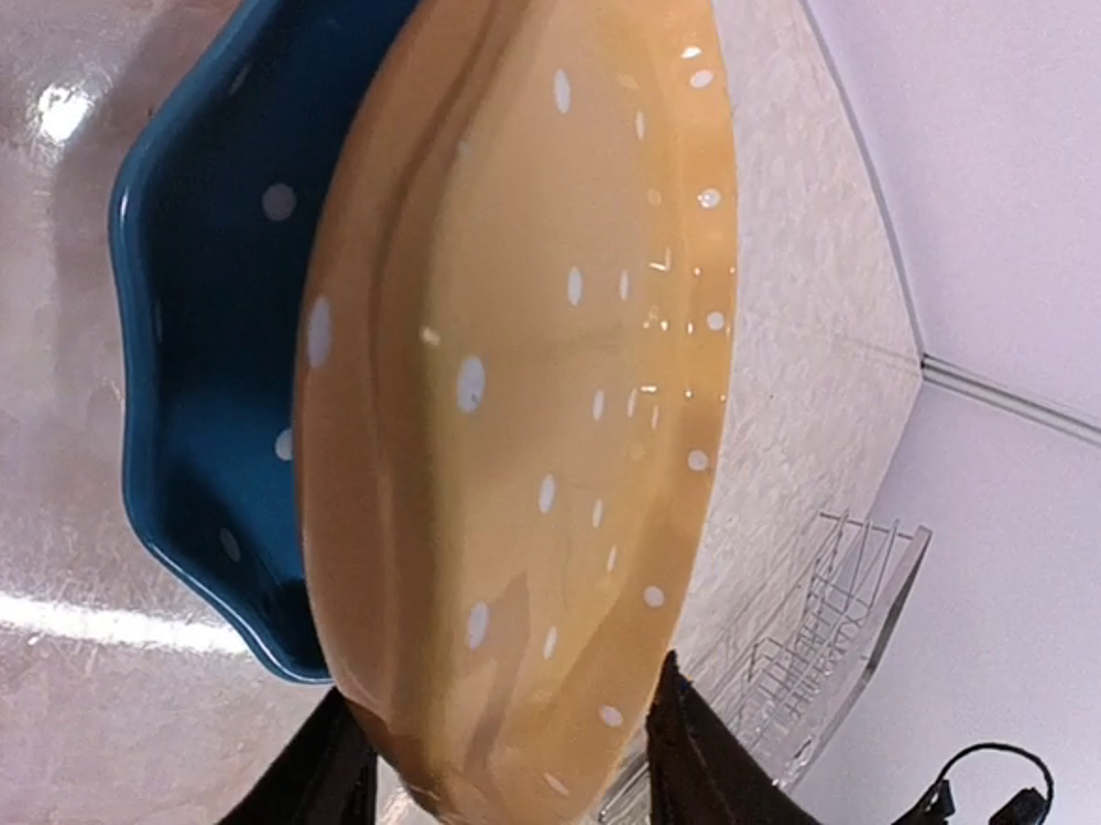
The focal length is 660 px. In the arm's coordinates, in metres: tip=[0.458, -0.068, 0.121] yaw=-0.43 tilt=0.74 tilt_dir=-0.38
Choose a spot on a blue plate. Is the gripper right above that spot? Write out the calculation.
Blue plate: pixel (224, 182)
Going straight down, the gripper lands at: (232, 446)
Error right in the picture ≈ -0.009 m
Error up in the picture ≈ 0.075 m
Picture right, in the arm's axes = (cos(yaw), sin(yaw)) = (cos(-0.43), sin(-0.43)) = (0.909, -0.417)
Picture up, in the arm's axes = (-sin(yaw), cos(yaw)) = (0.417, 0.909)
Move = error right × picture right + error up × picture up = -0.009 × (0.909, -0.417) + 0.075 × (0.417, 0.909) = (0.023, 0.072) m
Goal = tip + move = (0.458, -0.068) + (0.023, 0.072) = (0.481, 0.004) m
Length of the move = √(0.023² + 0.072²) = 0.076 m
Lined up (within 0.02 m)? 0.076 ≥ 0.02, so no
